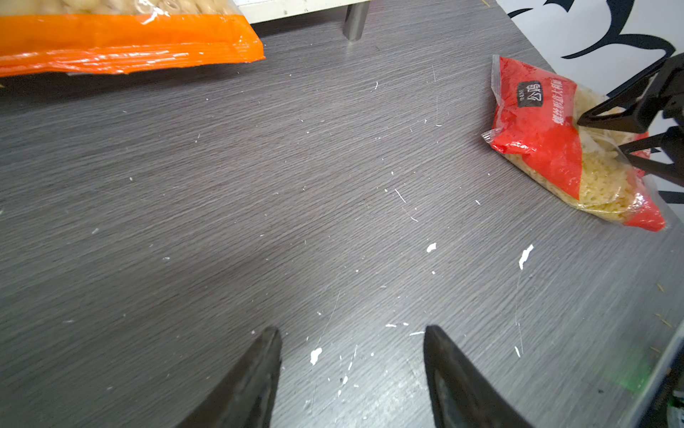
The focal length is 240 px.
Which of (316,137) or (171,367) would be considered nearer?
(171,367)

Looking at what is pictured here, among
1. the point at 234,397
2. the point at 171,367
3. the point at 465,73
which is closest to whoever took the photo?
the point at 234,397

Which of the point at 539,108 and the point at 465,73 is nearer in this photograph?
the point at 539,108

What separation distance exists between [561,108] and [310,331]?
35.0 centimetres

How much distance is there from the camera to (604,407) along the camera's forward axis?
22.0 centimetres

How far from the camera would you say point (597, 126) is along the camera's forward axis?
10.25 inches

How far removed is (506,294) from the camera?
0.236m

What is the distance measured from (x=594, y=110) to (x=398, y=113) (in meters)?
0.218

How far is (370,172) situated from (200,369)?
20.3 cm

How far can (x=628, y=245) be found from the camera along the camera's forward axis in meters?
0.297

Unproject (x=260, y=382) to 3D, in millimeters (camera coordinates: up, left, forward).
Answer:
(-48, 26, 68)

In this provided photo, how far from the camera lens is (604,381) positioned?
8.99 inches

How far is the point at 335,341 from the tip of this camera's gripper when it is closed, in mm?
108

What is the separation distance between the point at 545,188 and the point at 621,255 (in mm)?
115

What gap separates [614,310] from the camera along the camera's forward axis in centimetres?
25.9

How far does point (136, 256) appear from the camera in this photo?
17.7cm

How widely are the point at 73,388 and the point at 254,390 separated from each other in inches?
6.83

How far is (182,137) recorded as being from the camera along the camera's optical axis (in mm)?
214

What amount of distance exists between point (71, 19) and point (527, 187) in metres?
0.402

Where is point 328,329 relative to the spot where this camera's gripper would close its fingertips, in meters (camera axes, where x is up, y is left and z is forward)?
(-0.042, 0.017, 0.096)

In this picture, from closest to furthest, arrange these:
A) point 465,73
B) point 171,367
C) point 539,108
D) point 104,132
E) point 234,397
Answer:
1. point 234,397
2. point 171,367
3. point 104,132
4. point 539,108
5. point 465,73

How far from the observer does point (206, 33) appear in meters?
0.159

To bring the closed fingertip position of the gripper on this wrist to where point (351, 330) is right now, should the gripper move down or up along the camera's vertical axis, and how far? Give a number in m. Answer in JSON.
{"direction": "down", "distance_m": 0.044}

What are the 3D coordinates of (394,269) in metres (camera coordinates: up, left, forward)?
(-0.055, -0.041, 0.219)

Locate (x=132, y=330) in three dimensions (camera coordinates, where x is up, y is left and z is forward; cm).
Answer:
(-8.0, 14.8, 16.2)

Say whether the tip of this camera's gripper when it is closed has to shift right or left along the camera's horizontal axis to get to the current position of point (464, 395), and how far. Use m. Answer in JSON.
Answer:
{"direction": "right", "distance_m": 0.033}

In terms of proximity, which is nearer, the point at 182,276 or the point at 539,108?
the point at 182,276
